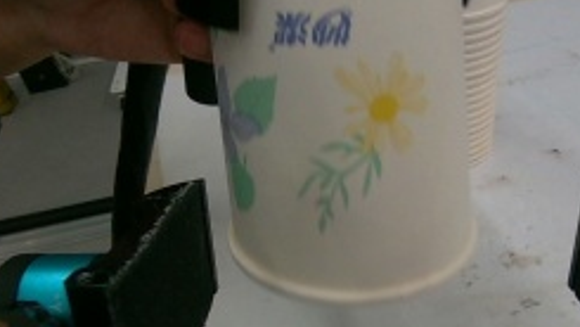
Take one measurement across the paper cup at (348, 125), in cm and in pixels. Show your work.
Actual span: about 5.3 cm
Opposite edges: (223, 133), (464, 119)
Span in the image = sqrt((464 - 223)^2 + (133 - 119)^2) = 241 px
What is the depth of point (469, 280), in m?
0.26
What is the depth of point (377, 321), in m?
0.25
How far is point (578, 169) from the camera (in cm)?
33.3
